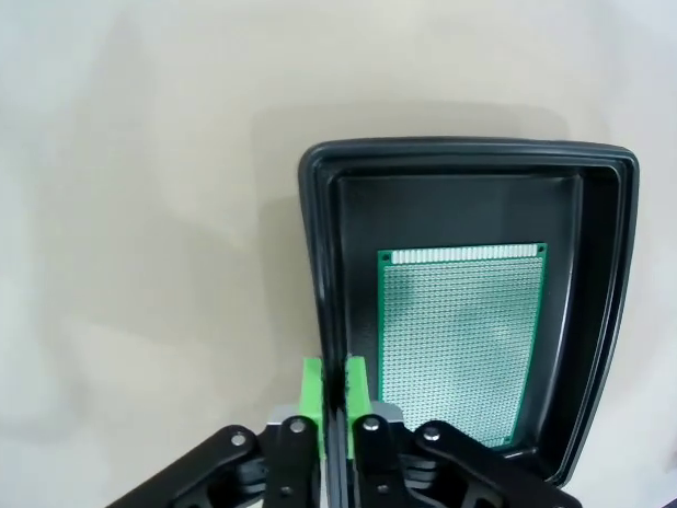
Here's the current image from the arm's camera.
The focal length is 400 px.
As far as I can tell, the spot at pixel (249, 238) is 0.159 m from the camera.
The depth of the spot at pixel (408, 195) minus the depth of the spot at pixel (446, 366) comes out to -0.024 m.
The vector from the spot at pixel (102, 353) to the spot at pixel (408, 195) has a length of 0.162 m.
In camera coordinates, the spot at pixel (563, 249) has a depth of 0.168 m.
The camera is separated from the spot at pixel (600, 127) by 0.157 m.
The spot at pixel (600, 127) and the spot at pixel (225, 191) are 0.177 m apart.
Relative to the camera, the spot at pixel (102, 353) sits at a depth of 0.167 m.
